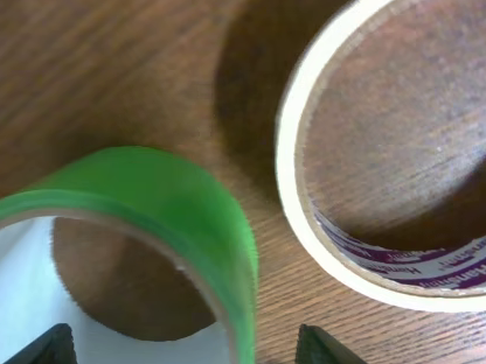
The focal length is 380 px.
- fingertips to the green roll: Left by 1cm, up by 3cm, forward by 2cm.
